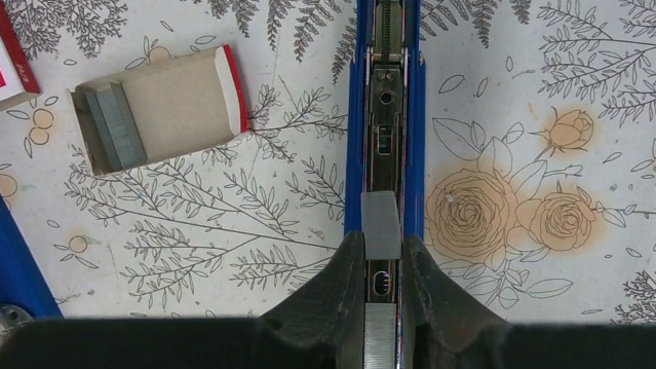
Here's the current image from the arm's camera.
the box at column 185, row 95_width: 4.1 cm
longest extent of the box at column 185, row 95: 6.8 cm
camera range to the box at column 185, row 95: 19.4 cm
